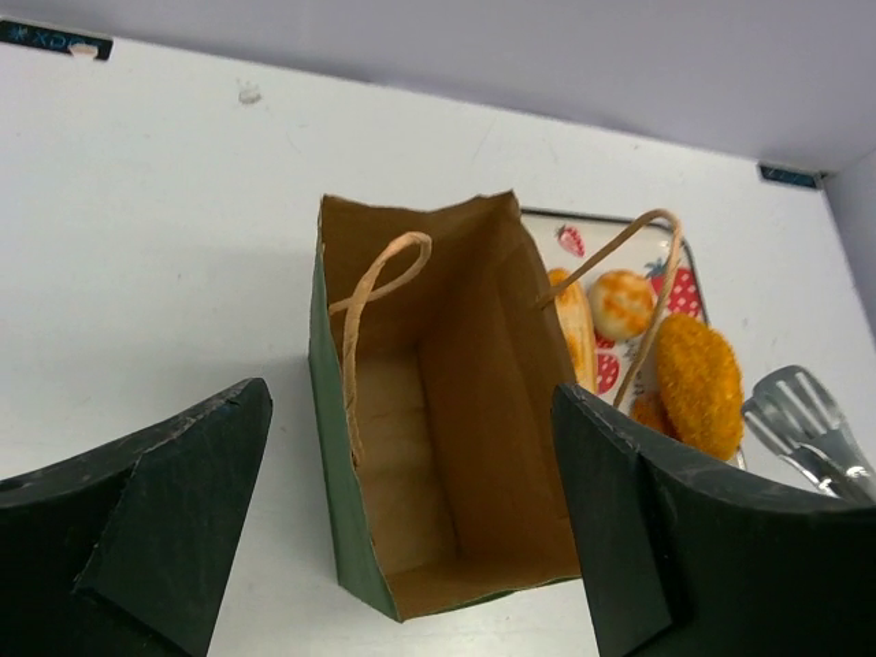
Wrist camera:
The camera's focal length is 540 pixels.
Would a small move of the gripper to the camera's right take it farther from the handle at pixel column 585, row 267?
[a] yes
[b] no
b
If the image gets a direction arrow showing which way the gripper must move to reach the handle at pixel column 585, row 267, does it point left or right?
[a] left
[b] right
b
